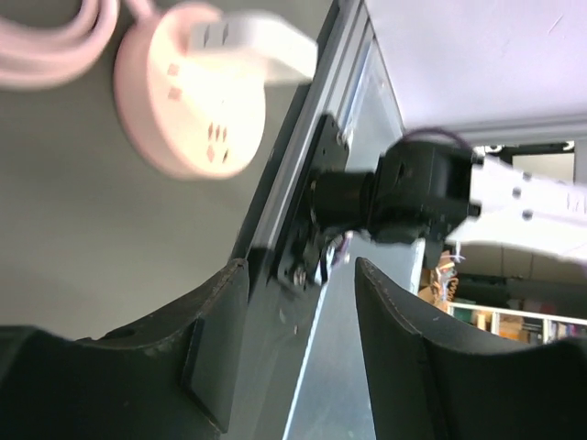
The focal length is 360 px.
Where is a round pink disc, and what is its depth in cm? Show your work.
Location: (190, 92)
Edges: (125, 129), (233, 75)
Apparent span = sqrt((233 - 125)^2 + (129 - 75)^2) = 121 px
True span: about 7.4 cm
Distance from the camera = focal length * true span / apparent span = 360 * 7.4 / 121 = 22.0 cm
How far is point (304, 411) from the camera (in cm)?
38.7
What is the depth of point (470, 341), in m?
0.066
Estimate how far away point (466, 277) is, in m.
3.851
